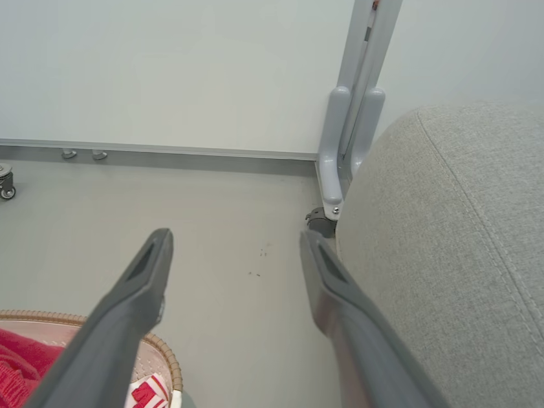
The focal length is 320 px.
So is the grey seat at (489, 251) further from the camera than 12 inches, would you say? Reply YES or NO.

NO

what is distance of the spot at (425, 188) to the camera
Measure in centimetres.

~30.7 centimetres

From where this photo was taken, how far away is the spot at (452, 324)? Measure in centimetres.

~22.7 centimetres

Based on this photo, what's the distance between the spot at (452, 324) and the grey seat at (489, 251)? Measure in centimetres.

~5.6 centimetres

